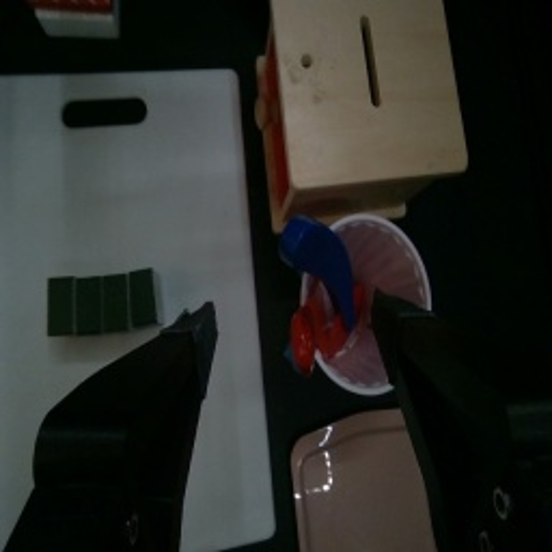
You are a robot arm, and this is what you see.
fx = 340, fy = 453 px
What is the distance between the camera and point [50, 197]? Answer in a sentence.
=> In camera coordinates, point [50, 197] has a depth of 34.1 centimeters.
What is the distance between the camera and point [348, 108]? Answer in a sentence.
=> In camera coordinates, point [348, 108] has a depth of 28.4 centimeters.
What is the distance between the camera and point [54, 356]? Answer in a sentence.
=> In camera coordinates, point [54, 356] has a depth of 32.5 centimeters.
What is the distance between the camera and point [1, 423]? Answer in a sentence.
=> In camera coordinates, point [1, 423] has a depth of 31.2 centimeters.
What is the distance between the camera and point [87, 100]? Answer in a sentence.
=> In camera coordinates, point [87, 100] has a depth of 35.7 centimeters.
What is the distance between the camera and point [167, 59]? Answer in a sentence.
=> In camera coordinates, point [167, 59] has a depth of 37.6 centimeters.
